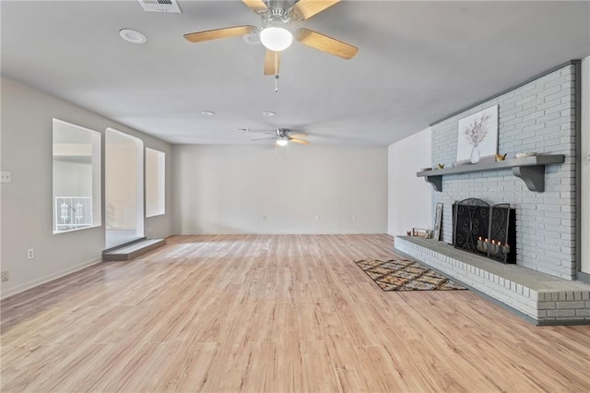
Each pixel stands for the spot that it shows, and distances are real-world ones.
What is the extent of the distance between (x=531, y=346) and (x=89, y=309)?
13.6ft

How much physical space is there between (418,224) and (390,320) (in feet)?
13.3

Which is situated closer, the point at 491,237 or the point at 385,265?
the point at 491,237

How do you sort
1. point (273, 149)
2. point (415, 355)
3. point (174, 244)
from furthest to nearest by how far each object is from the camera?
point (273, 149)
point (174, 244)
point (415, 355)

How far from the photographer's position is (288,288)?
11.3ft

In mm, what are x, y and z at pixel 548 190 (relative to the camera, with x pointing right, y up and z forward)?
(2931, 69, 3047)

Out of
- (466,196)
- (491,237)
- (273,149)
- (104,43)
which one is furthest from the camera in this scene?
(273,149)

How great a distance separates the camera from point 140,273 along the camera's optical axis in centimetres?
407

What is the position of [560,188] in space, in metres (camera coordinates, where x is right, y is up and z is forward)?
(2.94, 0.09, 2.92)

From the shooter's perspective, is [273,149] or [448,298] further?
[273,149]

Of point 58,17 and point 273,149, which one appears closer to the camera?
point 58,17

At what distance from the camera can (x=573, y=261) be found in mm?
2822

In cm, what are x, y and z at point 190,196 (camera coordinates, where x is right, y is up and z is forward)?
(-309, 1, 781)

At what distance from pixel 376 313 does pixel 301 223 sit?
5.23 metres

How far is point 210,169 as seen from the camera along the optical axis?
7.80 meters

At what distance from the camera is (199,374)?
1.82 m

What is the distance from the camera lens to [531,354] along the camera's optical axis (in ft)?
6.68

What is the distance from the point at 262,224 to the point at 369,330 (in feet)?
18.9

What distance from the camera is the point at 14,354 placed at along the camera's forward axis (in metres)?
2.02

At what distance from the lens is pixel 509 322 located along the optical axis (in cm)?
254

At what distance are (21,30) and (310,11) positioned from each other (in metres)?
2.43

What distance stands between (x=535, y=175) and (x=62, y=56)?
17.3 ft

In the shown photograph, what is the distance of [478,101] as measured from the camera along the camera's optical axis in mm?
4027
